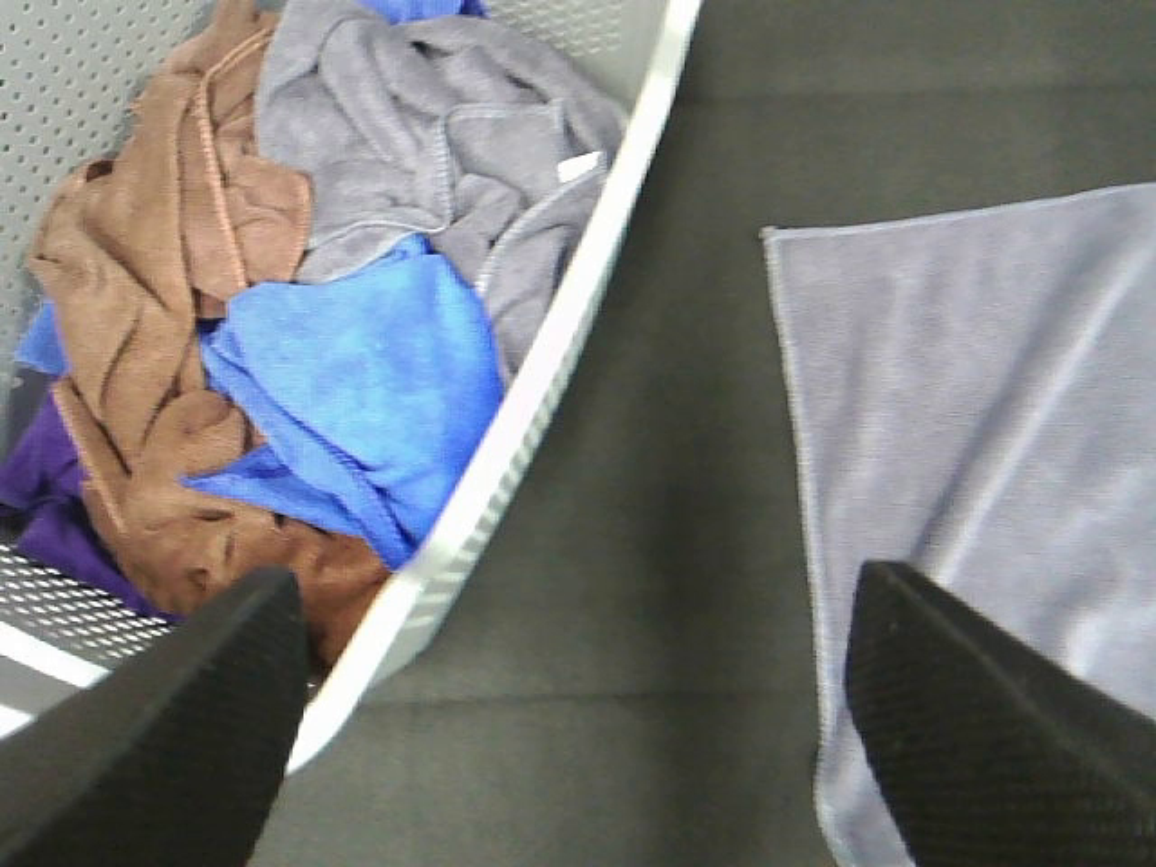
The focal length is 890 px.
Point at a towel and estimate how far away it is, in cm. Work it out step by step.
Position in the image: (367, 380)
Endpoints: (294, 515), (404, 240)
Apparent span = sqrt((404 - 294)**2 + (515 - 240)**2) = 296 px
True span ~ 13.7 cm
Distance = focal length * true span / apparent span = 890 * 13.7 / 296 = 41.2 cm
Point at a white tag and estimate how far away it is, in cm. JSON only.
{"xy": [575, 167], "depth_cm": 43.5}
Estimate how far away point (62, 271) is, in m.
0.404
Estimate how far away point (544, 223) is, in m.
0.430
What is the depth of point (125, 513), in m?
0.391
